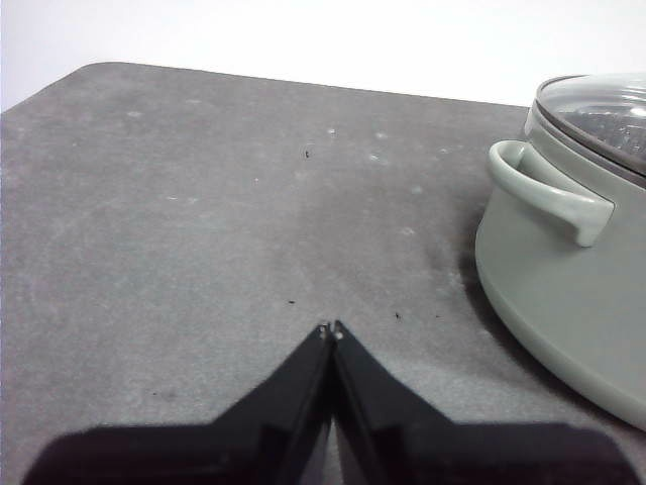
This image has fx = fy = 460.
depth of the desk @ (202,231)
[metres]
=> Around 0.37 metres.
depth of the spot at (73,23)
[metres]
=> Around 0.68 metres.
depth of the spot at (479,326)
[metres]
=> Around 0.31 metres.
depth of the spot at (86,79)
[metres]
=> Around 0.63 metres.
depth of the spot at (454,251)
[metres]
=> Around 0.39 metres.
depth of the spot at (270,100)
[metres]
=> Around 0.65 metres.
